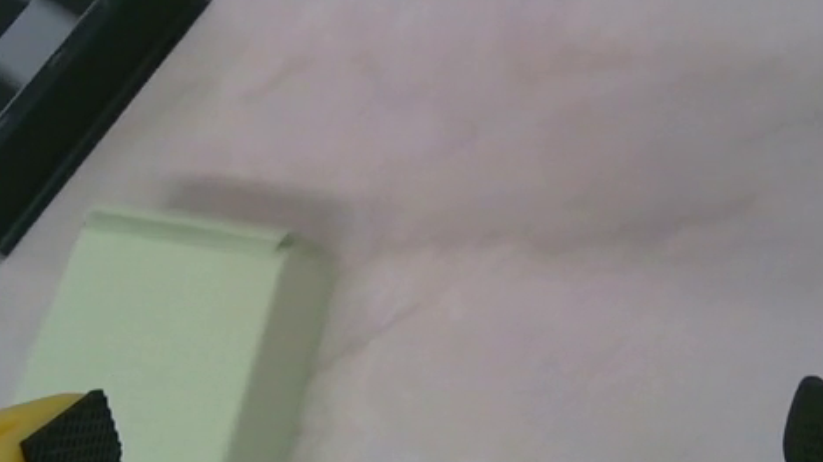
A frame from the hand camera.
<question>Tell me the sideways offset of the paper box at (x=179, y=377) relative to the end effector.</question>
<answer>99 millimetres to the left</answer>
<question>would 55 millimetres of forward travel leave the gripper short of the paper box at (x=179, y=377)</question>
<answer>yes</answer>
